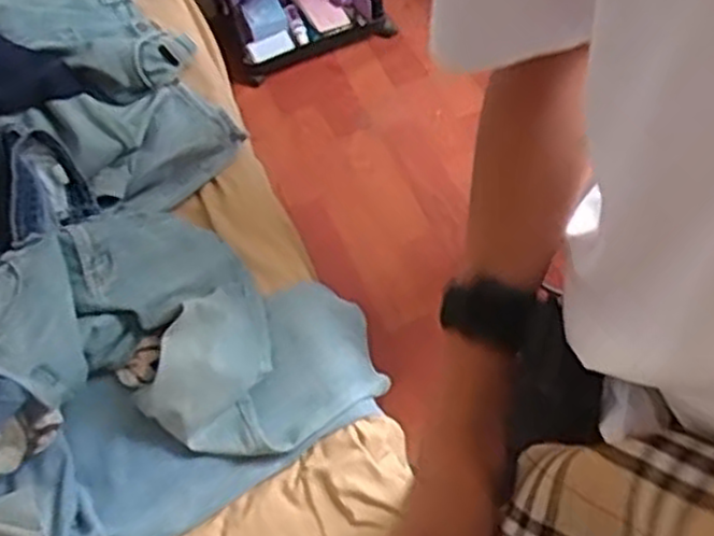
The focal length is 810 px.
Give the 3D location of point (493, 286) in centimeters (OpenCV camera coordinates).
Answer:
(7.8, 1.0, 45.3)

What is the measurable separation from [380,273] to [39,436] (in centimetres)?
70.7

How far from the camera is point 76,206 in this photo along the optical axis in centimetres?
120.8

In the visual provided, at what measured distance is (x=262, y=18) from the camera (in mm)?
1889

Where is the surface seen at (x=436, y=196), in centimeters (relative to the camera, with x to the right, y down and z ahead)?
(17.0, -15.3, 168.4)

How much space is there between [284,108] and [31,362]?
975 millimetres

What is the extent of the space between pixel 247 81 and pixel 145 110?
0.578 metres

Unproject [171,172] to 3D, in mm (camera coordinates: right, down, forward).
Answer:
(-270, -146, 1254)

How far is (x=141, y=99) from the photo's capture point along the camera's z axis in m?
1.347

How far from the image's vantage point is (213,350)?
3.355 ft

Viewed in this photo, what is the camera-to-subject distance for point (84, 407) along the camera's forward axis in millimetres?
1077

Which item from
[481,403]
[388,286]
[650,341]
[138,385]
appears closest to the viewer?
[650,341]

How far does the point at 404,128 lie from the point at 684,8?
160.2 cm

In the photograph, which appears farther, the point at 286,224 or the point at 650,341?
the point at 286,224

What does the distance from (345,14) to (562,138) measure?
156.1 centimetres

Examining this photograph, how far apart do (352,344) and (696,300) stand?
891mm

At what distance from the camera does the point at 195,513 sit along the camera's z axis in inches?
39.97

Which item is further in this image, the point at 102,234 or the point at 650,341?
the point at 102,234

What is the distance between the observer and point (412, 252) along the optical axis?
161.5 centimetres

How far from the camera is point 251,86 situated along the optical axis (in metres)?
1.852

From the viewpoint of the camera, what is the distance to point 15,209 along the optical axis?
112.9cm

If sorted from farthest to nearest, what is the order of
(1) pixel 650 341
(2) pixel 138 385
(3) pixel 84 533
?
1. (2) pixel 138 385
2. (3) pixel 84 533
3. (1) pixel 650 341

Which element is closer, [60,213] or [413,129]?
[60,213]
